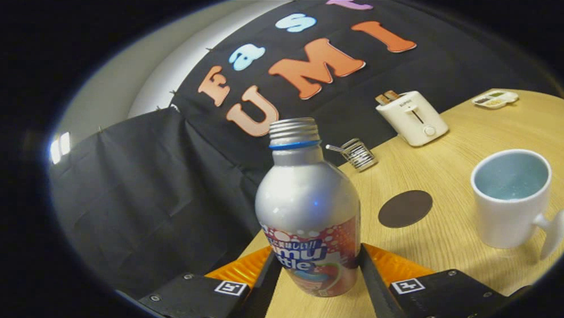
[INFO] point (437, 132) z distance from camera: 31 cm
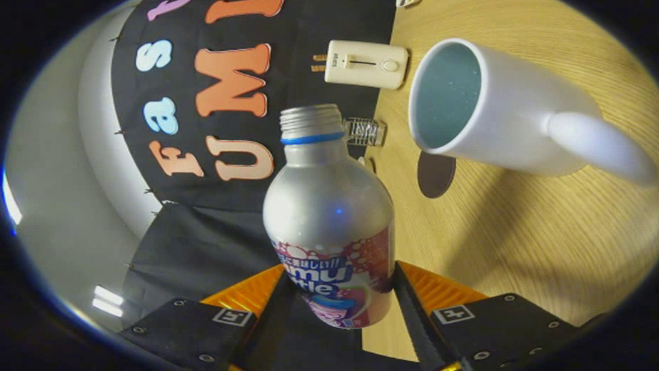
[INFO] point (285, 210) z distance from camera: 10 cm
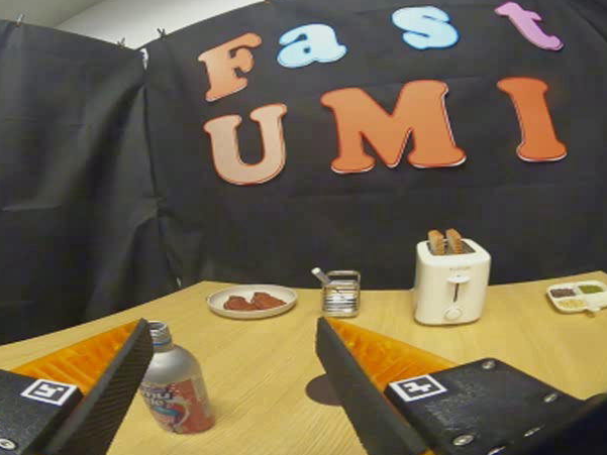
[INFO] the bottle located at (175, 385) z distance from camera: 24 cm
